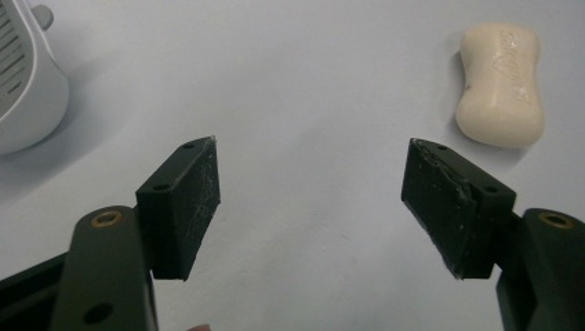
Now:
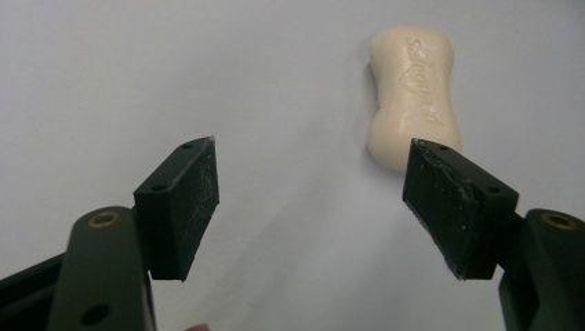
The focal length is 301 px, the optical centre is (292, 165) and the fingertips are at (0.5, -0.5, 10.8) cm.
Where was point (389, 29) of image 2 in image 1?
[482, 24]
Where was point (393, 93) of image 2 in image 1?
[486, 75]
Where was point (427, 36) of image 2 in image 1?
[519, 31]
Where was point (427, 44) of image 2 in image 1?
[519, 37]
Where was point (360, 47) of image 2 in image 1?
[448, 40]
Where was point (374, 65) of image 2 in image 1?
[464, 53]
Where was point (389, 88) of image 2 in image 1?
[482, 71]
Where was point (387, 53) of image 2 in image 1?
[480, 42]
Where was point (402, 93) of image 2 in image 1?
[494, 75]
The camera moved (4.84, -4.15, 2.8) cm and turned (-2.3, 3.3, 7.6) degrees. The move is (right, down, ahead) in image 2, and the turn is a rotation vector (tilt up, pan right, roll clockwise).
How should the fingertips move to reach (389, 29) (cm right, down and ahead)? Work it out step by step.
Match in image 1: (482, 24)
Lens distortion: small
With the camera's turn undone = (482, 24) rotated by (2.3, -3.3, -7.6) degrees = (442, -9)
Shift in x = 442 - 389 = 53 px
Pixels from centre = 442 - 292 = 150 px
Depth = (focal length * move right - pixels from centre * move ahead) / shift = (301 * 4.84 - 150 * 2.8) / 53 = (1456.84 - 420) / 53 = 1036.84 / 53 = 19.6 cm
Right of the camera ≈ 6.4 cm
Down from the camera ≈ -9.0 cm
From the fingertips = (right, down, depth) - fingertips = (6.4, -9.0, 19.6) - (0.5, -0.5, 10.8) = (5.9, -8.5, 8.8) cm
Between the fingers? no
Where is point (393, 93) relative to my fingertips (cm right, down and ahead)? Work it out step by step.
Match in image 1: (486, 75)
Lens distortion: small
With the camera's turn undone = (486, 75) rotated by (2.3, -3.3, -7.6) degrees = (451, 42)
Shift in x = 451 - 393 = 58 px
Pixels from centre = 451 - 292 = 159 px
Depth = (focal length * move right - pixels from centre * move ahead) / shift = (301 * 4.84 - 159 * 2.8) / 58 = (1456.84 - 445.2) / 58 = 1011.64 / 58 = 17.4 cm
Right of the camera = (x - centre x) * depth / focal length = (393 - 292) * 17.4 / 301 = 5.8 cm
Down from the camera = (y - centre y) * depth / focal length = (93 - 165) * 17.4 / 301 = -4.2 cm
From the fingertips = (right, down, depth) - fingertips = (5.8, -4.2, 17.4) - (0.5, -0.5, 10.8) = (5.3, -3.7, 6.6) cm
Between the fingers? no
